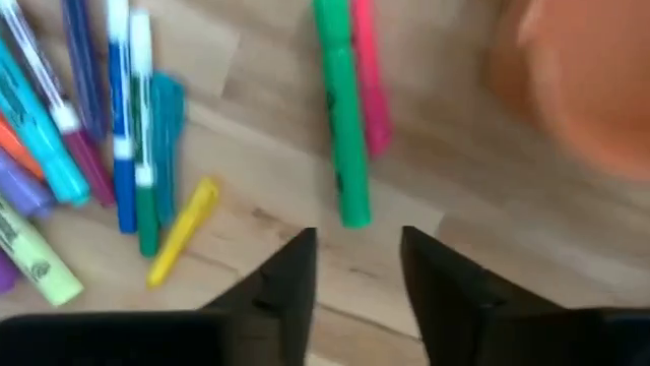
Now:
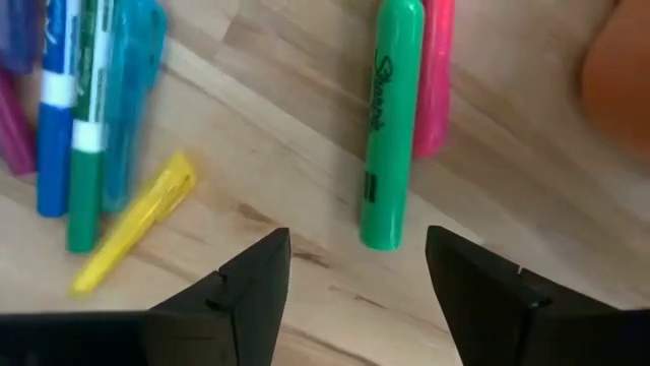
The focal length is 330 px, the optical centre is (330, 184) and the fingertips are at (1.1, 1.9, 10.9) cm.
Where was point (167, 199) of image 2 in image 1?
[201, 212]
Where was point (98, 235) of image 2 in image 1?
[159, 242]
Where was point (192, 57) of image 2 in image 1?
[203, 110]
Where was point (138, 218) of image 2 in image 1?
[184, 228]
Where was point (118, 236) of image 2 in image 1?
[172, 242]
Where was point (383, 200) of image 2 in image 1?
[350, 190]
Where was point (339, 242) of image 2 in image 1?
[328, 227]
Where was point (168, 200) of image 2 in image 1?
[202, 213]
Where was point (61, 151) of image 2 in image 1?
[129, 189]
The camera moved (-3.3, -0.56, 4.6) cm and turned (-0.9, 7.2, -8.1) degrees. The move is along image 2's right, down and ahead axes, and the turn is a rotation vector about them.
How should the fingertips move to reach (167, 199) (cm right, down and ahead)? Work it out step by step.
Same point in image 1: (201, 212)
Lens distortion: small
Corrected for the turn = (201, 212) rotated by (0.9, -7.2, 8.1) degrees = (148, 186)
Shift in x = 148 − 167 = -19 px
Pixels from centre = 148 − 330 = -182 px
Depth = (focal length × move right − pixels from centre × move ahead) / shift = (330 × (-3.3) − (-182) × 4.6) / (-19) = (-1089 − (-837.2)) / (-19) = -251.8 / (-19) = 13.3 cm
Right of the camera = (x − centre x) × depth / focal length = (167 − 330) × 13.3 / 330 = -6.6 cm
Down from the camera = (y − centre y) × depth / focal length = (199 − 184) × 13.3 / 330 = 0.6 cm
From the fingertips = (right, down, depth) − fingertips = (-6.6, 0.6, 13.3) − (1.1, 1.9, 10.9) = (-7.7, -1.3, 2.4) cm
Between the fingers? no
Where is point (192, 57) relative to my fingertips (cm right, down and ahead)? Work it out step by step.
Same point in image 1: (203, 110)
Lens distortion: small
Corrected for the turn = (203, 110) rotated by (0.9, -7.2, 8.1) degrees = (165, 79)
Shift in x = 165 − 192 = -27 px
Pixels from centre = 165 − 330 = -165 px
Depth = (focal length × move right − pixels from centre × move ahead) / shift = (330 × (-3.3) − (-165) × 4.6) / (-27) = (-1089 − (-759)) / (-27) = -330 / (-27) = 12.2 cm
Right of the camera = (x − centre x) × depth / focal length = (192 − 330) × 12.2 / 330 = -5.1 cm
Down from the camera = (y − centre y) × depth / focal length = (57 − 184) × 12.2 / 330 = -4.7 cm
From the fingertips = (right, down, depth) − fingertips = (-5.1, -4.7, 12.2) − (1.1, 1.9, 10.9) = (-6.2, -6.6, 1.3) cm
Between the fingers? no
